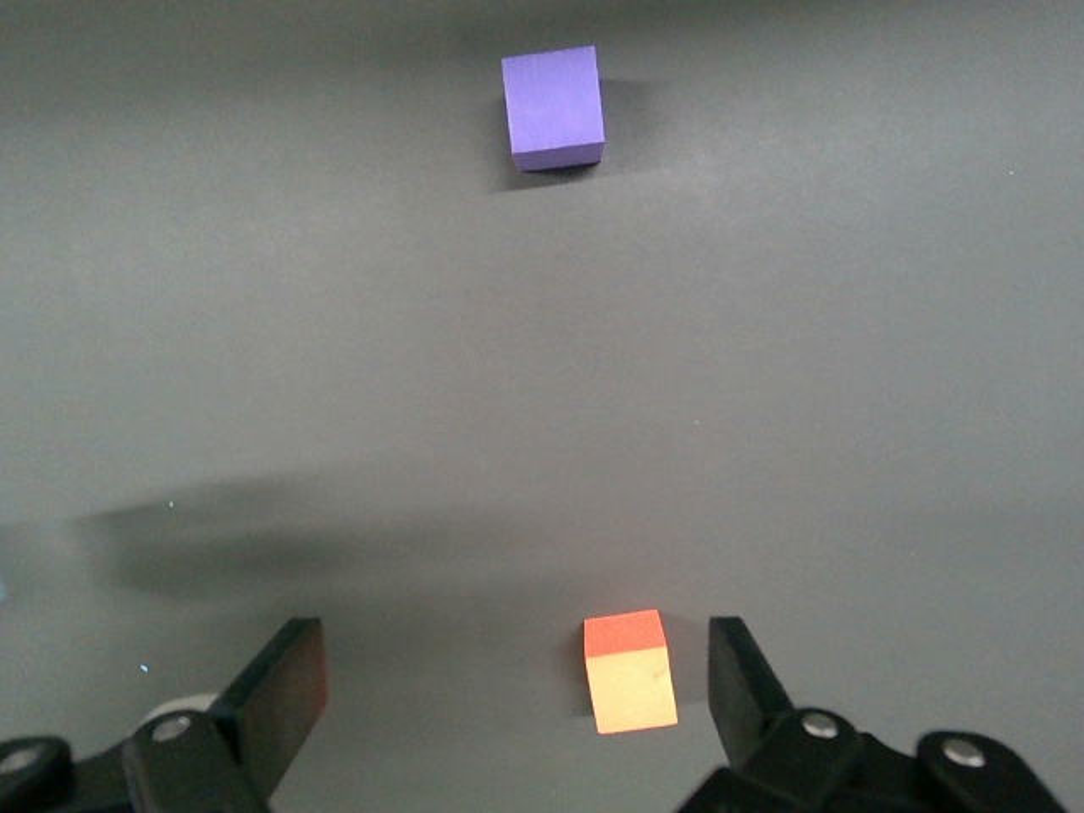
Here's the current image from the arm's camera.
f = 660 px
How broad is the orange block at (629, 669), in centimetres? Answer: About 6.4 cm.
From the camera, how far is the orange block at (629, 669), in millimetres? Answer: 481 mm or so.
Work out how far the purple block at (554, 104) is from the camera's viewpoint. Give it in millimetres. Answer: It's about 425 mm away.
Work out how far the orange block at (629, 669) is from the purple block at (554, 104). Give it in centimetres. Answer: I'd say 39.8 cm.
